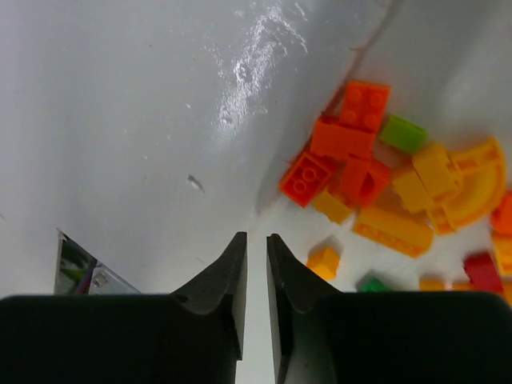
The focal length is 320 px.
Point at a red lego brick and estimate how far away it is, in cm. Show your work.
Location: (310, 174)
Opposite edges: (292, 165), (322, 187)
Span in pixels = sqrt((322 - 292)**2 + (187 - 165)**2) = 37 px
Actual span ~ 1.7 cm
Distance from the camera = focal length * actual span / span in pixels = 320 * 1.7 / 37 = 14.7 cm
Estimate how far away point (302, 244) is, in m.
0.171
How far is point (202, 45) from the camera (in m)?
0.139
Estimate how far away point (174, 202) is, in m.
0.187
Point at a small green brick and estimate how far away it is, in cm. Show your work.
Location: (401, 134)
Opposite edges: (385, 126), (422, 144)
Span in pixels = sqrt((422 - 385)**2 + (144 - 126)**2) = 41 px
Actual span ~ 1.6 cm
Distance from the camera = focal length * actual span / span in pixels = 320 * 1.6 / 41 = 12.5 cm
